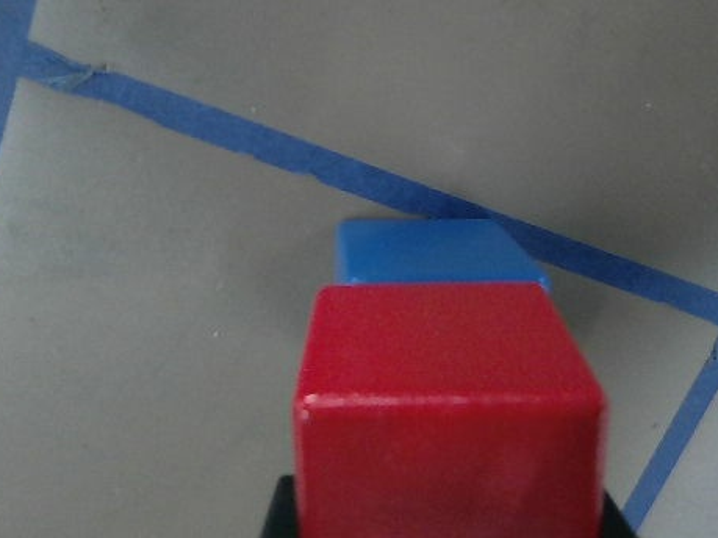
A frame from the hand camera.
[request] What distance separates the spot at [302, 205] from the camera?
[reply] Depth: 21.2 cm.
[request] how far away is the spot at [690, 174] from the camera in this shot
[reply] It's 21.9 cm away.
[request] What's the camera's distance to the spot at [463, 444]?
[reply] The depth is 12.3 cm.
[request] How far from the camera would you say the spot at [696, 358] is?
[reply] I'd say 24.1 cm.
